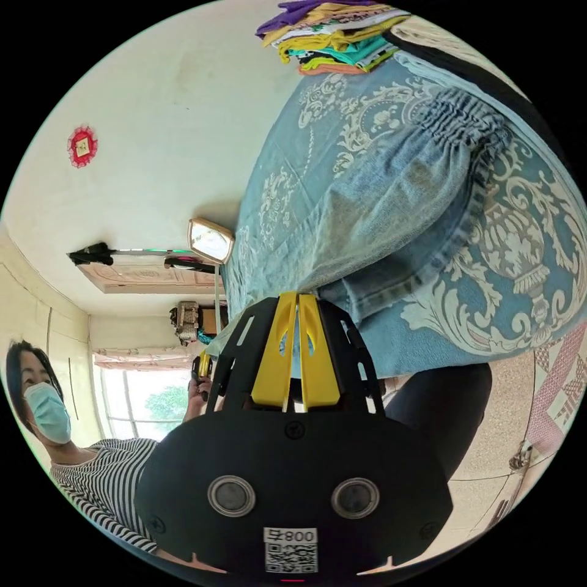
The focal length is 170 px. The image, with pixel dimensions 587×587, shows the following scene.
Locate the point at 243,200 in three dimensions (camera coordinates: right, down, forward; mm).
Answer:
(-353, -655, 1006)

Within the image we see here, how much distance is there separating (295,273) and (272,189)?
42.3 cm

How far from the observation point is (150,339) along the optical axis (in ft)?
8.453

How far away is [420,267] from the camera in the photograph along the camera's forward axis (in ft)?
0.552

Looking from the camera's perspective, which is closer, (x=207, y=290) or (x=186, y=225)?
(x=186, y=225)

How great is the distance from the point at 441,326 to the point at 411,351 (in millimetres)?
51

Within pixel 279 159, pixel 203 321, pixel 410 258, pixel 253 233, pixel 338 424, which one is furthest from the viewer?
pixel 203 321

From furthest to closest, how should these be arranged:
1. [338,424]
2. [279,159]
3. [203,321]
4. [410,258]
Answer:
[203,321] → [279,159] → [410,258] → [338,424]

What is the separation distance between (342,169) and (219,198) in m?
1.026

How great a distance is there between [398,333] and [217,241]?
1.406m

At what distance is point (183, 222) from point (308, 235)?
1.229 m

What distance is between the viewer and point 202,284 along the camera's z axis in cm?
229.6

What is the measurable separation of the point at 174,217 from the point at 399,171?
1.410 metres

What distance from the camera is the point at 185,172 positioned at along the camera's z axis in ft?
2.356

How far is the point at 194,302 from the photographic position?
2.540 metres

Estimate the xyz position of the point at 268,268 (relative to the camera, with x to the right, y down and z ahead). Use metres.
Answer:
(-0.091, -0.099, 0.547)

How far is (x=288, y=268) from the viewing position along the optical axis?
0.433 m

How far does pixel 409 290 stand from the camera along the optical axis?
18.2 centimetres

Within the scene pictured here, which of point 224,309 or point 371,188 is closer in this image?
point 371,188

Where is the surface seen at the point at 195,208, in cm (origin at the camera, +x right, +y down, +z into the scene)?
(-71.1, -64.1, 99.9)

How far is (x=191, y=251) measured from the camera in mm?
1419

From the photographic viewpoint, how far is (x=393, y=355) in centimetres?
20.2

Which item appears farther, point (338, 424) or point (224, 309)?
point (224, 309)
